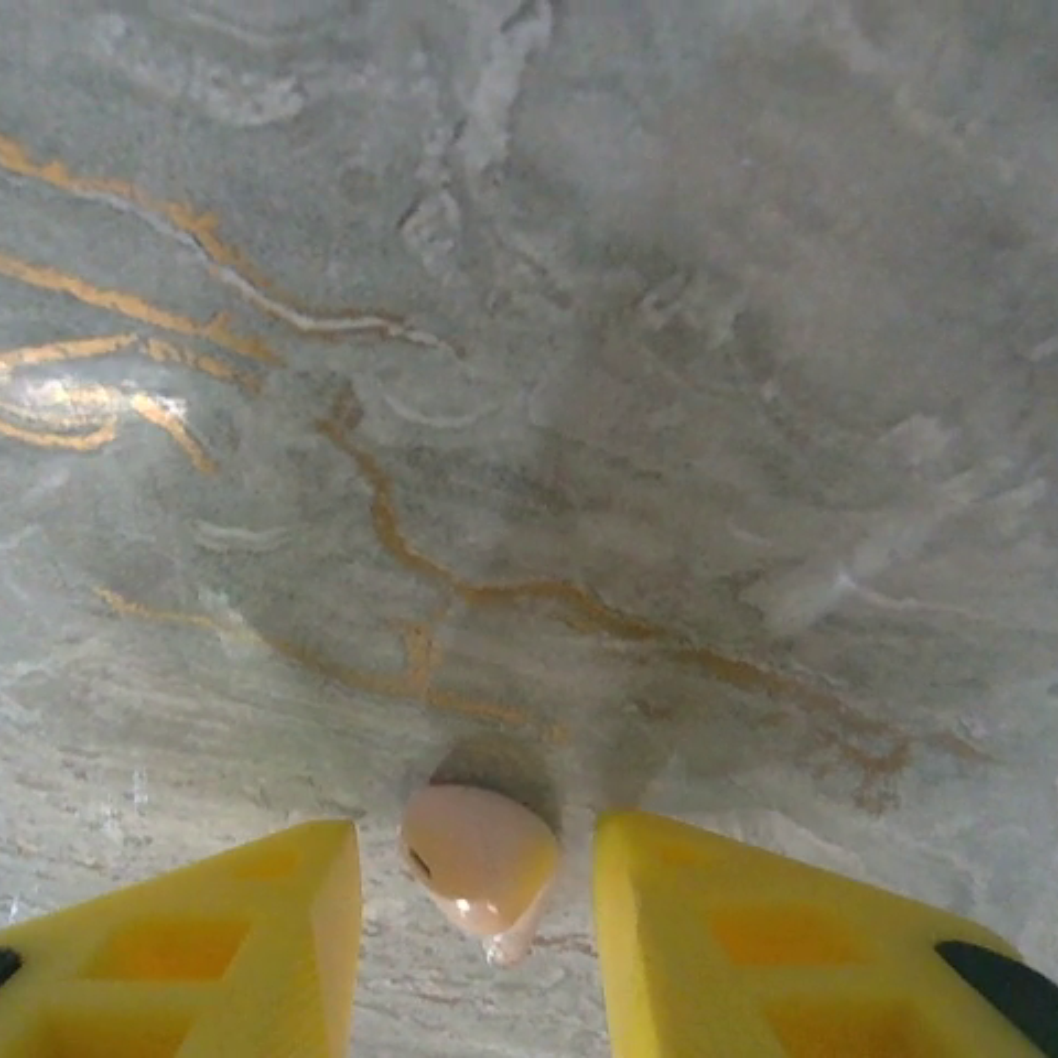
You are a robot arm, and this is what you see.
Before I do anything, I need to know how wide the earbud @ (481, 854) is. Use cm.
1.4 cm
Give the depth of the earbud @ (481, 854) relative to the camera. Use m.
0.092 m
